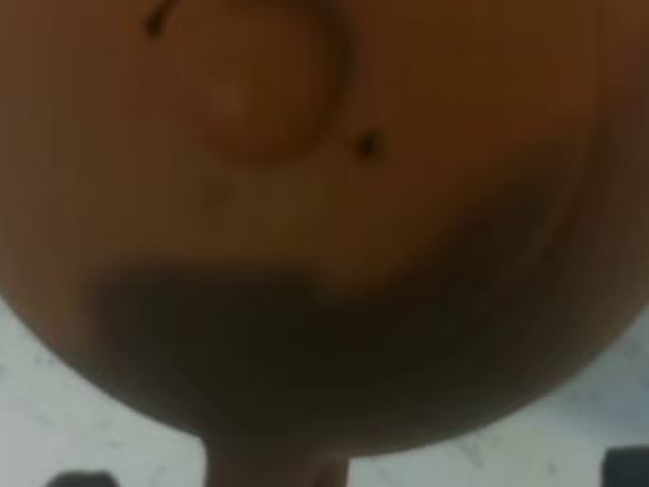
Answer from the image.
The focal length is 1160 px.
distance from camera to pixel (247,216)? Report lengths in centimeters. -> 11.0 centimeters
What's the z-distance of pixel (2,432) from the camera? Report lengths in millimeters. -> 183 millimeters
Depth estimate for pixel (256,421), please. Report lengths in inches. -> 4.6 inches
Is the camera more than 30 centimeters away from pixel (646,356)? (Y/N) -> N
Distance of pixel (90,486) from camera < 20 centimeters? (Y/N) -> Y
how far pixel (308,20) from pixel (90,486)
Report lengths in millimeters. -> 49 millimeters
